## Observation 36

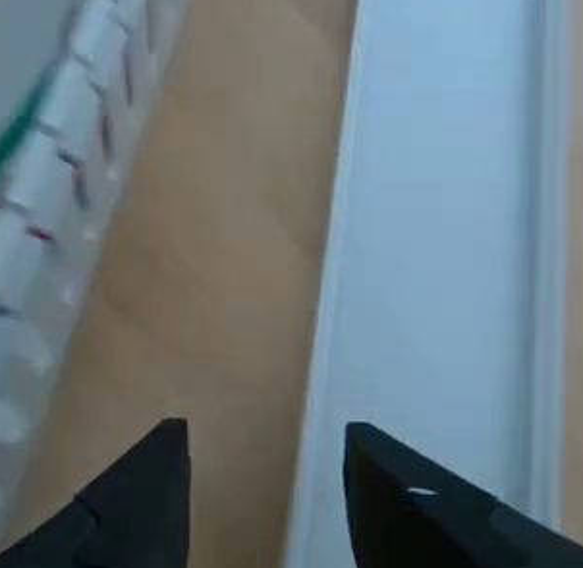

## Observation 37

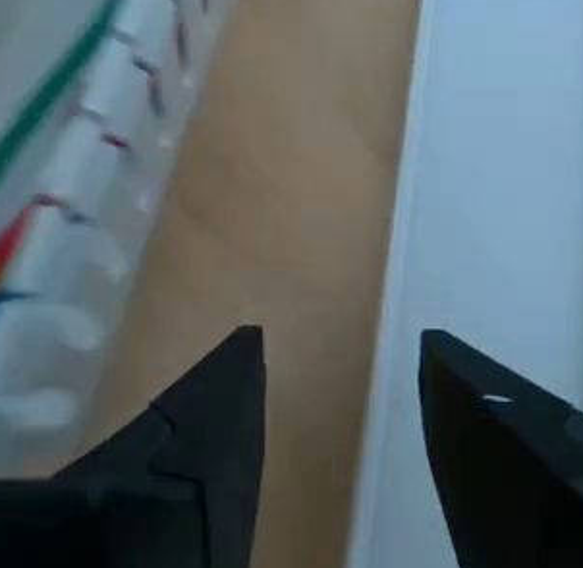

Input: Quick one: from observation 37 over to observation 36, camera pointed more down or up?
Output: up
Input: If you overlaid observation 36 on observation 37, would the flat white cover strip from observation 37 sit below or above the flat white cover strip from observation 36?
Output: above
